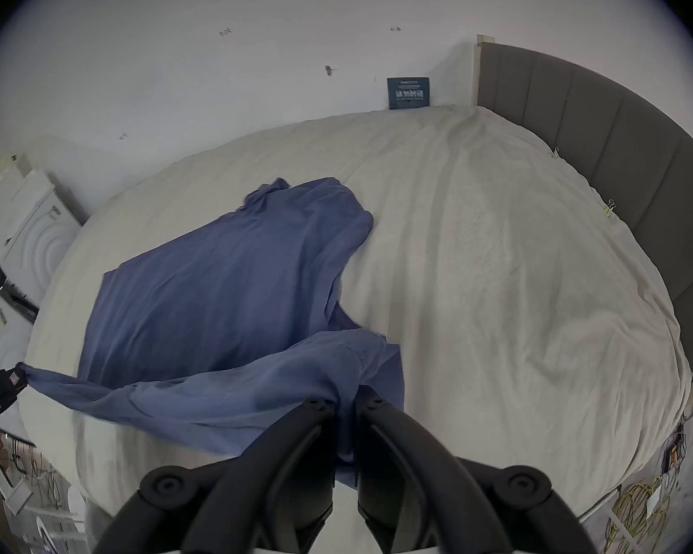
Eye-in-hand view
### So how far away from us is point (244, 126) in this picture? Tell me briefly.
83.4 cm, roughly.

### Length of the straight line joining point (244, 126) and point (347, 129)? Answer in a sentence.
My estimate is 50.8 cm.

### In this picture, how far from the camera is point (347, 129)? Tell me briefly.
Looks like 63.7 cm.

### How far do you reckon point (176, 161) is from point (413, 155)? Tell me briefly.
approx 105.4 cm

